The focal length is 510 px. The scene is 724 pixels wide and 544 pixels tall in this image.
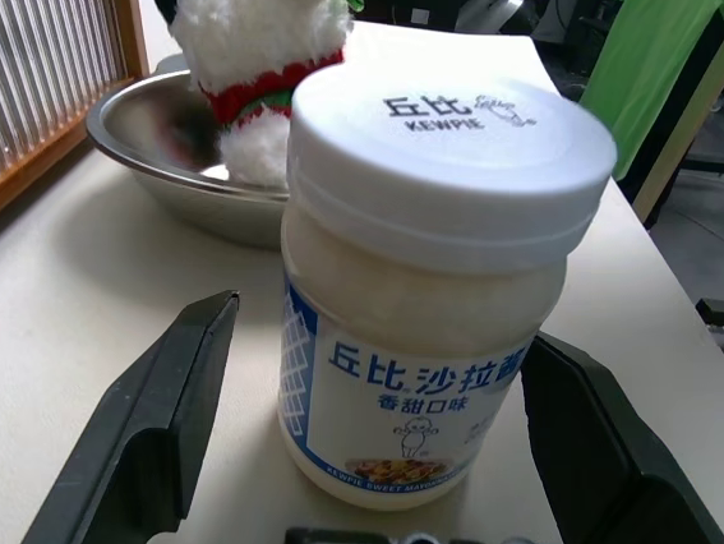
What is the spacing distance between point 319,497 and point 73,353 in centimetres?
9.6

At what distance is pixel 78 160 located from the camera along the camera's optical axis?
25.8 centimetres

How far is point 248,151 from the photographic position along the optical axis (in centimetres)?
19.7

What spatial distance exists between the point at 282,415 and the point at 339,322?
50mm

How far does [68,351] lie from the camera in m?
0.160

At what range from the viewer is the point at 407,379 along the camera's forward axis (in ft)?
0.300

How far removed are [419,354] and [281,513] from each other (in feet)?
0.215

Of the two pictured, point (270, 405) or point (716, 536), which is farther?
point (270, 405)

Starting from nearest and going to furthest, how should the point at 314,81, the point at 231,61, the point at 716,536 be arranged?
the point at 716,536, the point at 314,81, the point at 231,61

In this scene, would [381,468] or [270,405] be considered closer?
[381,468]

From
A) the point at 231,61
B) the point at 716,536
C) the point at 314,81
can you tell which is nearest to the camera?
the point at 716,536

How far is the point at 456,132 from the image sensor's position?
2.96 inches

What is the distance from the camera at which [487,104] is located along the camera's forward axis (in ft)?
0.279

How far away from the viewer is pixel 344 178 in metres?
0.070

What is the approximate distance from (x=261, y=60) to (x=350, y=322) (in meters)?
0.150

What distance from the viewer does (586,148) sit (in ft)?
0.259

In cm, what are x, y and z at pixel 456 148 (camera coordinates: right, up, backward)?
(1.3, 1.7, -7.1)

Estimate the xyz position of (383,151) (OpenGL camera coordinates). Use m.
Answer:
(0.003, 0.016, -0.069)

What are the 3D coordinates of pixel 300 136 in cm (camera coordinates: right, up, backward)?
(-0.9, 2.0, -7.5)

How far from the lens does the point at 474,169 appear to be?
6.7 cm

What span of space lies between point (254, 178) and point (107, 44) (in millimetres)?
171

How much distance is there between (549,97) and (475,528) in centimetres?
10.2

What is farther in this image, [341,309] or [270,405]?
[270,405]
